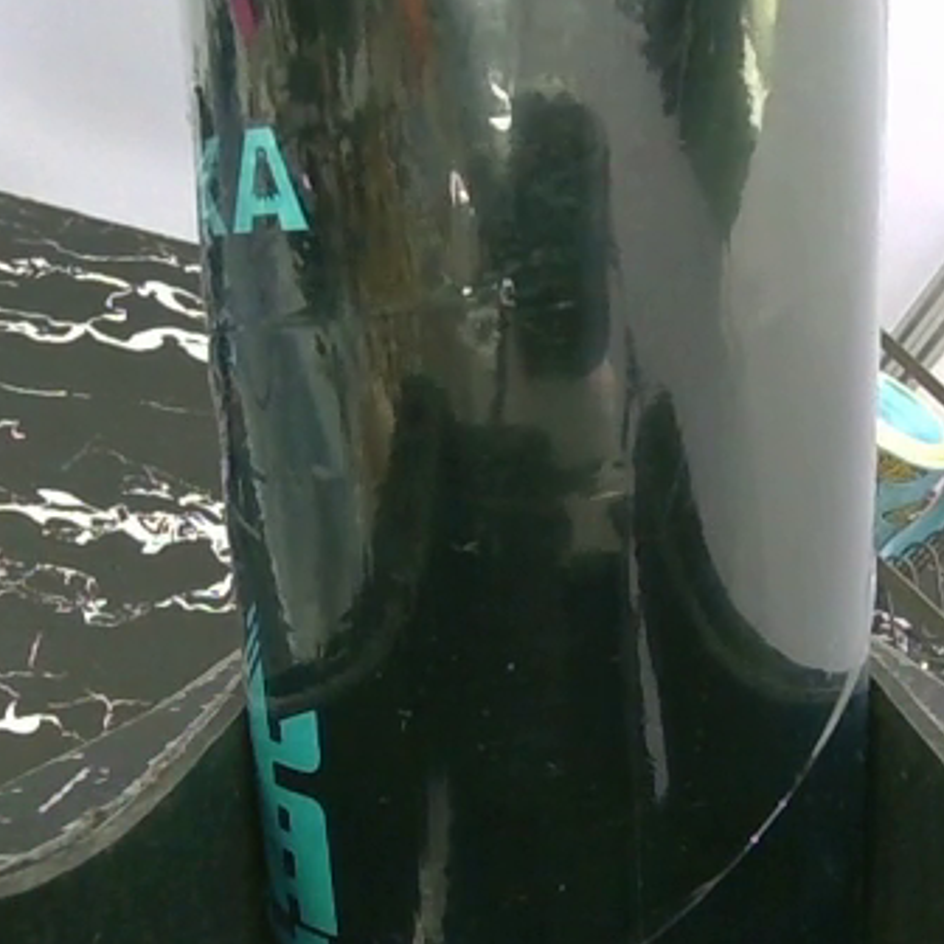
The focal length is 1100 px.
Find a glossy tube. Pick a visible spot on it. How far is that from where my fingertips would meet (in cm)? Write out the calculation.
Where the fingertips would meet: pixel (576, 655), depth: about 14.9 cm
Glossy tube: pixel (538, 85), depth: about 7.9 cm
Ahead = object depth - fingertip depth = 7.9 - 14.9 = -7.0 cm
Right of the fingertips: about -0.2 cm
Down from the fingertips: about -5.0 cm
Straight-line distance = sqrt(ahead^2 + right^2 + down^2) = sqrt((-7.0)^2 + (-0.2)^2 + (-5.0)^2) = 8.6 cm
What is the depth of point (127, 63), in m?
0.600
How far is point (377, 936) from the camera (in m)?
0.096
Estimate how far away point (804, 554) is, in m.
0.096
